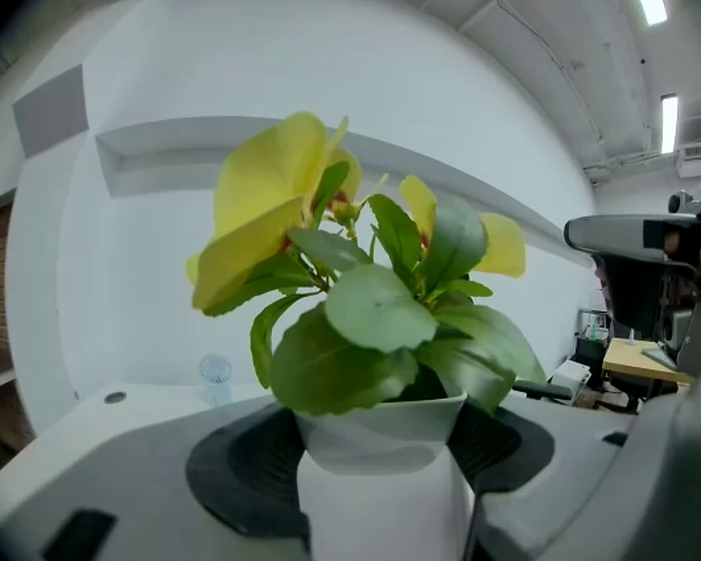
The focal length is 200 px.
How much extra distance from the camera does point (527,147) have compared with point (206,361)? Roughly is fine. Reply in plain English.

58 cm more distance.

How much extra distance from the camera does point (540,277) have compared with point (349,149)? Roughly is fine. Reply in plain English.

55 cm more distance.

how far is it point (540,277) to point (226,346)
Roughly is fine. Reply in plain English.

The distance is about 198 cm.

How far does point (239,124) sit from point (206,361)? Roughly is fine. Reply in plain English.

About 62 cm, straight-line.

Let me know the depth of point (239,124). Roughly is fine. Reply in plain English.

Approximately 46 cm.

